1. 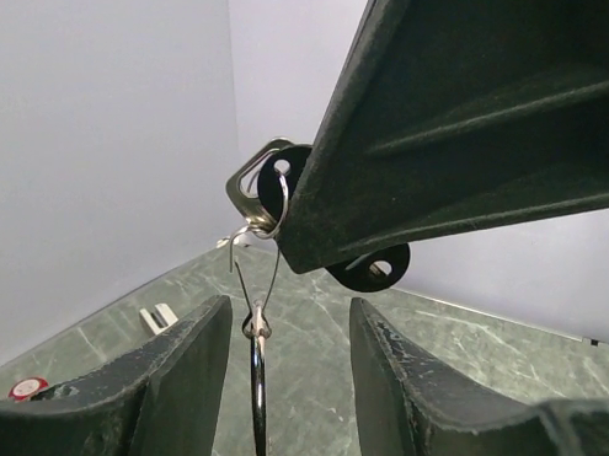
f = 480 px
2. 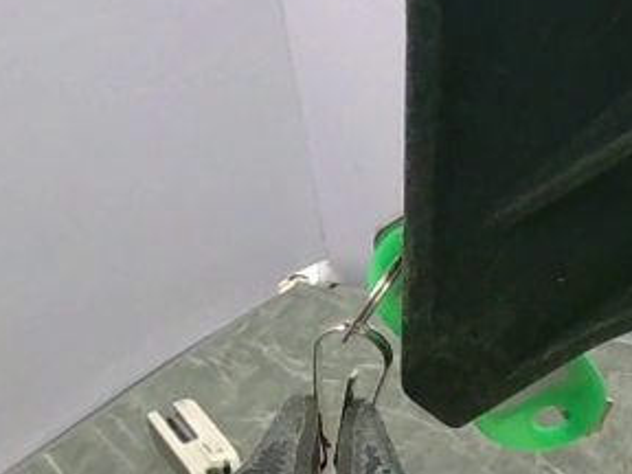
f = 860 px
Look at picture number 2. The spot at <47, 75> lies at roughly six hundred eighty-eight millimetres from the camera.
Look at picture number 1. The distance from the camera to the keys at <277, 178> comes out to one hundred eighteen millimetres.
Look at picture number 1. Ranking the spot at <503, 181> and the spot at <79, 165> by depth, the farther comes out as the spot at <79, 165>.
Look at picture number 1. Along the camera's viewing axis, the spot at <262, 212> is one hundred twenty-one millimetres out.
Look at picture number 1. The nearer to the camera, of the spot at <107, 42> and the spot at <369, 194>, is the spot at <369, 194>.
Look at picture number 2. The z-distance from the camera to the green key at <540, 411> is one hundred forty-eight millimetres.
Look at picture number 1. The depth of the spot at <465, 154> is one hundred three millimetres.
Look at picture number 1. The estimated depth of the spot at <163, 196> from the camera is seven hundred ninety-five millimetres.
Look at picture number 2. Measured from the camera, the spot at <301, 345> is seven hundred eighty-four millimetres away.
